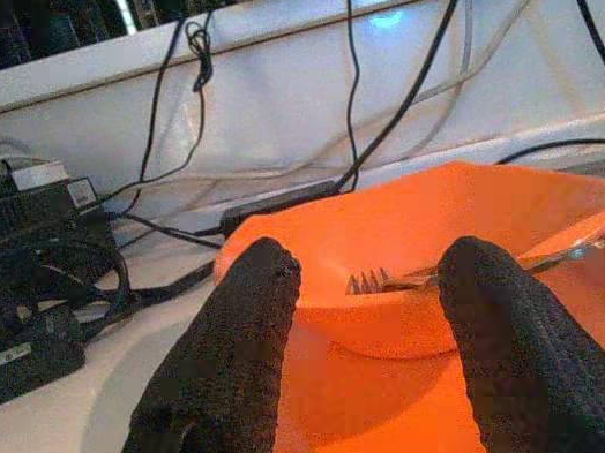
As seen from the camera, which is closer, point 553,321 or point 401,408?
point 553,321

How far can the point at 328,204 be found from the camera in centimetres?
31.4

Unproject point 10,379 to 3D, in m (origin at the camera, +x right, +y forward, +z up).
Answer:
(-0.179, 0.296, -0.095)

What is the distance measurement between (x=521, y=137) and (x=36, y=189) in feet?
1.68

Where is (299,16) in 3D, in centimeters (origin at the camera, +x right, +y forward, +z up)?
(-0.2, 48.1, 21.7)

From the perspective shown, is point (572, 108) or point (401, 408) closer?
point (401, 408)

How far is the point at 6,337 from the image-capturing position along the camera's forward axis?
1.013 ft

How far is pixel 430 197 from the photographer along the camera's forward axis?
11.91 inches

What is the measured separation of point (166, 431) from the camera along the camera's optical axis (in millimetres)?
58

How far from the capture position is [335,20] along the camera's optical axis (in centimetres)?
48.7

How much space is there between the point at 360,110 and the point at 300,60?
0.08 metres

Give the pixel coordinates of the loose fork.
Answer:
[419, 280]

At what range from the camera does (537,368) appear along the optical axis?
61 millimetres

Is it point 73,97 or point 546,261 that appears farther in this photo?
point 73,97

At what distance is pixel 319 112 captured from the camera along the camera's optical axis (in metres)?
0.52

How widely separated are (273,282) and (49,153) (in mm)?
574

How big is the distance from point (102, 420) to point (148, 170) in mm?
362

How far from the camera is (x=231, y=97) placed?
1.716 ft
